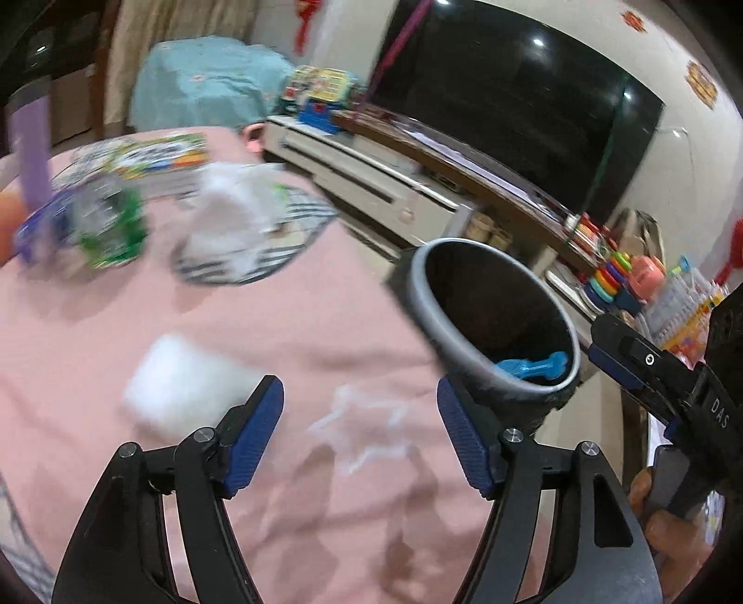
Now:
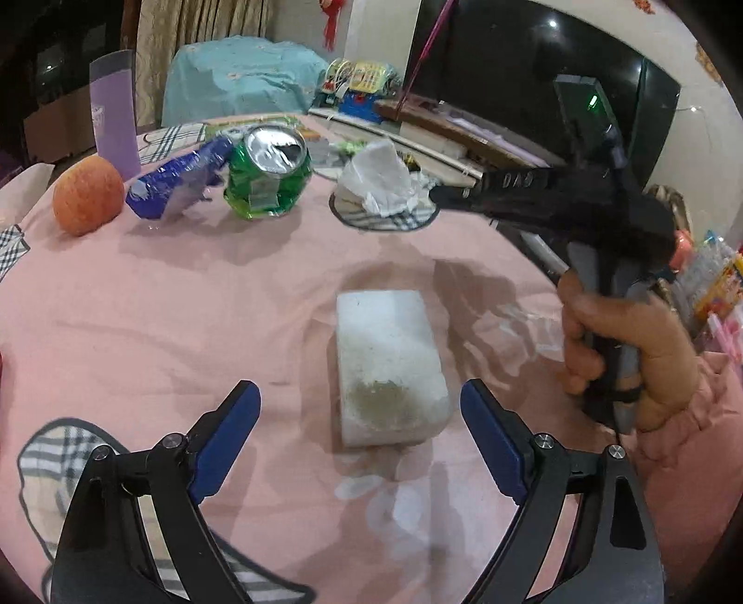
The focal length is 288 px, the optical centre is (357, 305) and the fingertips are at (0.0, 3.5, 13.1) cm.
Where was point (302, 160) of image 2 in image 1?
[124, 211]
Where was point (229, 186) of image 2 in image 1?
[80, 234]
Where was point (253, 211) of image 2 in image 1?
[102, 260]
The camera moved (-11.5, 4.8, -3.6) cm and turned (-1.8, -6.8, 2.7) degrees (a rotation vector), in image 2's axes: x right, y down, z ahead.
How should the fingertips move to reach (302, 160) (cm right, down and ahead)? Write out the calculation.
Same point in image 1: (124, 211)
Lens distortion: too large to triangulate
Depth by eye: about 19.9 cm
Right of the camera: about -4.2 cm
Down from the camera: about -11.2 cm
Offset = (right, down, depth) - fingertips = (-4.2, -11.2, 19.9) - (0.0, 3.5, 13.1) = (-4.2, -14.7, 6.8) cm
Would closing now pinch that exact spot? no
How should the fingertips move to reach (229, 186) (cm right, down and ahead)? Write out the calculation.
Same point in image 1: (80, 234)
Lens distortion: too large to triangulate
Depth by eye: about 20.7 cm
Right of the camera: about -10.7 cm
Down from the camera: about -9.9 cm
Offset = (right, down, depth) - fingertips = (-10.7, -9.9, 20.7) - (0.0, 3.5, 13.1) = (-10.7, -13.4, 7.6) cm
Would closing now pinch that exact spot? no
